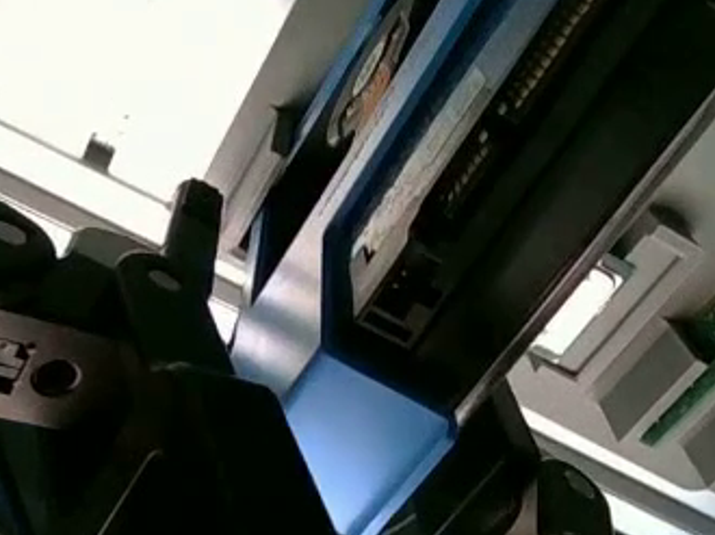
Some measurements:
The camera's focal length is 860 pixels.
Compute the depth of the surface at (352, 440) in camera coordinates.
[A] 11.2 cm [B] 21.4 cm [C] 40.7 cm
A
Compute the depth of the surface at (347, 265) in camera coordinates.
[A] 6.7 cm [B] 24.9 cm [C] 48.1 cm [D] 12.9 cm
D
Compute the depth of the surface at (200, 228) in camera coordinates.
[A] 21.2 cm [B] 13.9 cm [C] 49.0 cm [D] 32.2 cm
B
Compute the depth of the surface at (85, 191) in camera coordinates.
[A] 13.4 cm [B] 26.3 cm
B
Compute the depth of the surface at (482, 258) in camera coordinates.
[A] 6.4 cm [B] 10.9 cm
B
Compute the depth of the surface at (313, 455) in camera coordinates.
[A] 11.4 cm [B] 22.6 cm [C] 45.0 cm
A
